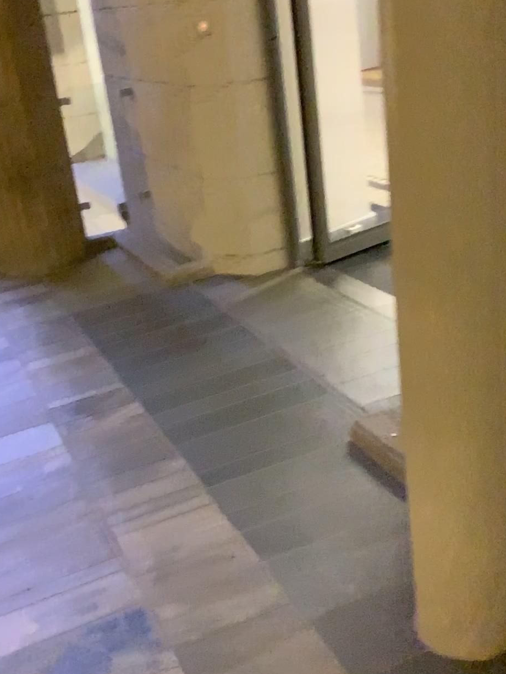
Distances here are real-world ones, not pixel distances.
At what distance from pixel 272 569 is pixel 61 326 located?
213 centimetres

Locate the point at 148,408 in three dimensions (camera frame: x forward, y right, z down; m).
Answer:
(3.13, -0.37, 0.26)

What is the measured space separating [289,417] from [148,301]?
1.47m

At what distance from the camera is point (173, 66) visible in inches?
166

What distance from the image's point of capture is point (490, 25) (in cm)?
144

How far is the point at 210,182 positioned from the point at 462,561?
2911 millimetres

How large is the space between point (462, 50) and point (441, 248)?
0.34m

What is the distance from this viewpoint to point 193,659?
1.97 meters

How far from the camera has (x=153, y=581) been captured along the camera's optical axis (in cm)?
224

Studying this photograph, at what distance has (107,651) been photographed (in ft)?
6.64

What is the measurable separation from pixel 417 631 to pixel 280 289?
7.90 ft

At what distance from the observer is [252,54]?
405cm

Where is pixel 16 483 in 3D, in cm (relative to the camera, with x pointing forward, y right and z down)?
(278, -75, 46)

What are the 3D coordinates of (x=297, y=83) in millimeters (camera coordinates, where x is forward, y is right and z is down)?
(4120, 208, -1197)

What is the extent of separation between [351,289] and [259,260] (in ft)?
1.82

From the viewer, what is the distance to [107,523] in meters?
2.51

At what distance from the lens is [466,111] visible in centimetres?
144

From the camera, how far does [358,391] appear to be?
3.06m
